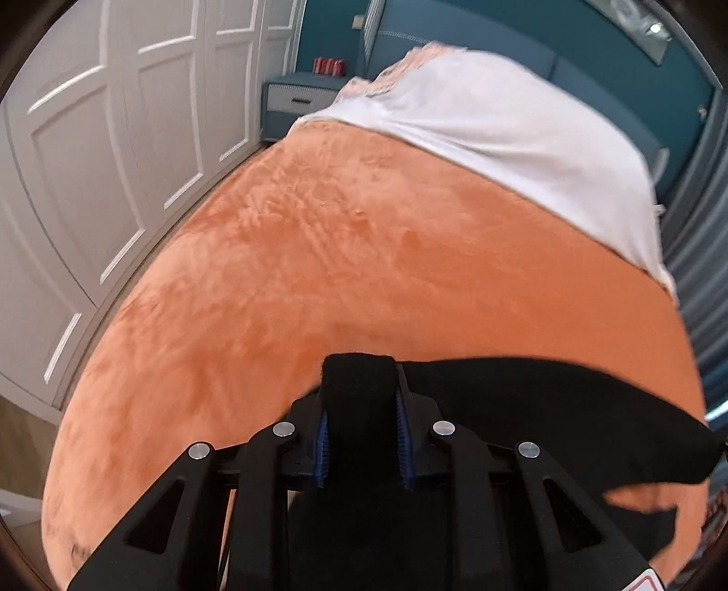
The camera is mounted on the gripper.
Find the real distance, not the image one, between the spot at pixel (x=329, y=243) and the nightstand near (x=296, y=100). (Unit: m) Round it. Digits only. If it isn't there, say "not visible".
1.27

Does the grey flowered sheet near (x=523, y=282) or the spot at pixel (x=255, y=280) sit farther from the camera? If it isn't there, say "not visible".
not visible

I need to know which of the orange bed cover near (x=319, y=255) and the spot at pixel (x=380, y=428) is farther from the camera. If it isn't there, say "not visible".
orange bed cover near (x=319, y=255)

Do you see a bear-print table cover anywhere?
no

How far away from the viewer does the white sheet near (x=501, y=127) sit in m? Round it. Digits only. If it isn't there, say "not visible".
0.65

